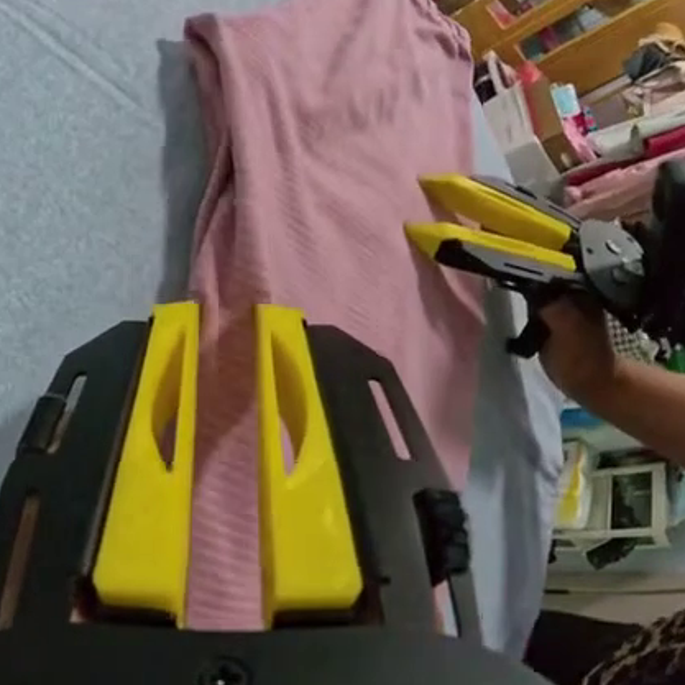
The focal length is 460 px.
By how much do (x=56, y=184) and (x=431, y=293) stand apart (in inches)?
10.82

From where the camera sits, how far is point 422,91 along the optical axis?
43.9cm

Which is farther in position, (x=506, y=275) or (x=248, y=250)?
(x=506, y=275)

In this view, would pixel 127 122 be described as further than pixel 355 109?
No

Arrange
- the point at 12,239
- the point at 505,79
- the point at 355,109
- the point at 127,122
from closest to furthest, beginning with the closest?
the point at 12,239 < the point at 127,122 < the point at 355,109 < the point at 505,79

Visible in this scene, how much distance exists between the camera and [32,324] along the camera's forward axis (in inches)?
6.07

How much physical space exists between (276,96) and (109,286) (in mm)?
160

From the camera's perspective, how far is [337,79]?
0.32m

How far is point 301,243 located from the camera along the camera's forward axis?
0.25m

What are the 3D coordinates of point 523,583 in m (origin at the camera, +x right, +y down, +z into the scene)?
(0.191, 0.237, 0.425)

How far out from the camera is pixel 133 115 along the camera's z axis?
20.6cm

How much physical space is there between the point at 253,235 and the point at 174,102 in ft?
0.32

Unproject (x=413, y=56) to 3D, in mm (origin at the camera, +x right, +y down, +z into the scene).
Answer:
(85, -285, 424)

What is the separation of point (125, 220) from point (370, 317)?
0.16 meters

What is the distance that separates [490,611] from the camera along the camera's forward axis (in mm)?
371

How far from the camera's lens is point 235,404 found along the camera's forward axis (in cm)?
19.8

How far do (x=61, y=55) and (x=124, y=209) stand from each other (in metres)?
0.10

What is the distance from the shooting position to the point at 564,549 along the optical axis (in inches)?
73.56

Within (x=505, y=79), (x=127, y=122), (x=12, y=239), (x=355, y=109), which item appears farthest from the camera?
(x=505, y=79)

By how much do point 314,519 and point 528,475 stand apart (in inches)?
17.49

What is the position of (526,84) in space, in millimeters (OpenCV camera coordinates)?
(1115, -1407, 2349)

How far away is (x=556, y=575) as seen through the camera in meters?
2.03

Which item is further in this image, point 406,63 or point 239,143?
point 406,63
